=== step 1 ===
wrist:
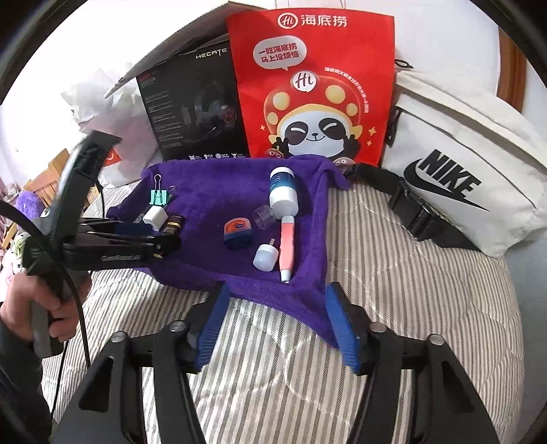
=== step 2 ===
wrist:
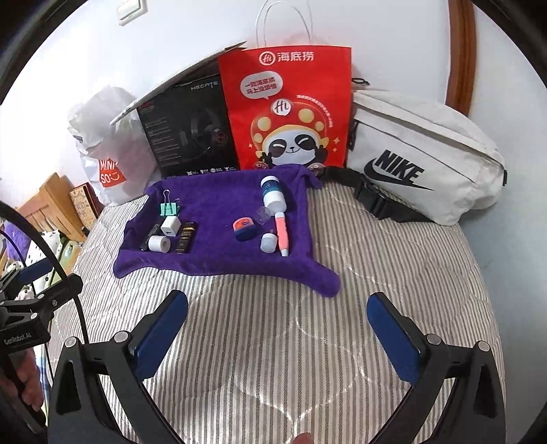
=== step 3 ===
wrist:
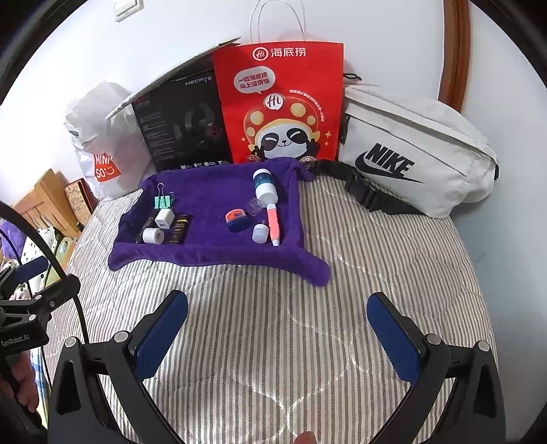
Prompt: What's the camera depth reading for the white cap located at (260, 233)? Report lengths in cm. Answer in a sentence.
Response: The white cap located at (260, 233) has a depth from the camera of 31.3 cm.

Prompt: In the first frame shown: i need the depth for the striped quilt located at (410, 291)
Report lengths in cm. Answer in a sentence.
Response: From where the picture was taken, the striped quilt located at (410, 291) is about 19.5 cm away.

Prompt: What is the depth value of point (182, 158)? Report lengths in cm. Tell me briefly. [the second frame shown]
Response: The z-distance from the camera to point (182, 158) is 43.4 cm.

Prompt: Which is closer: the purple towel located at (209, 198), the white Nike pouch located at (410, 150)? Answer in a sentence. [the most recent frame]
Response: Of the purple towel located at (209, 198) and the white Nike pouch located at (410, 150), the camera is closer to the white Nike pouch.

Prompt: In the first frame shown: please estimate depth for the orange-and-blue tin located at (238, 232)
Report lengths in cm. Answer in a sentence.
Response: The orange-and-blue tin located at (238, 232) appears at a camera distance of 24.2 cm.

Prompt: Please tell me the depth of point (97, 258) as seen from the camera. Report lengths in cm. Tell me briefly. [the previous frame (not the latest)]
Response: The camera is separated from point (97, 258) by 34.9 cm.

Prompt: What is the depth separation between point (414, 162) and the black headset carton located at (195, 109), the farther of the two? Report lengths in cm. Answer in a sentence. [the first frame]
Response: The distance from the camera to the black headset carton located at (195, 109) exceeds that to point (414, 162) by 5.8 cm.

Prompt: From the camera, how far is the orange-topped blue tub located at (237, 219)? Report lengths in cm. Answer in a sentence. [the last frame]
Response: As far as I can tell, the orange-topped blue tub located at (237, 219) is 33.1 cm from the camera.

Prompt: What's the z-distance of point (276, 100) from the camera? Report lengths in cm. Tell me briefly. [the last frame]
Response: Point (276, 100) sits 33.4 cm from the camera.

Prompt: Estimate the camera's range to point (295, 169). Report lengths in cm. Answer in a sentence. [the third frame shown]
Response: The estimated depth of point (295, 169) from the camera is 38.5 cm.

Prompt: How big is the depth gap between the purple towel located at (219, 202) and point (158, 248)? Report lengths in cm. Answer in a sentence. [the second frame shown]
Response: Relative to point (158, 248), the purple towel located at (219, 202) is further back by 8.9 cm.

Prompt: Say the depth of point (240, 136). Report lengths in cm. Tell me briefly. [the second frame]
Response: Point (240, 136) appears at a camera distance of 38.4 cm.

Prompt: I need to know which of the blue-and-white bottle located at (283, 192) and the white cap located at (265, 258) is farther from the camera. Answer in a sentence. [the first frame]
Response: Comparing how far the blue-and-white bottle located at (283, 192) and the white cap located at (265, 258) are from the camera, the farther is the blue-and-white bottle.

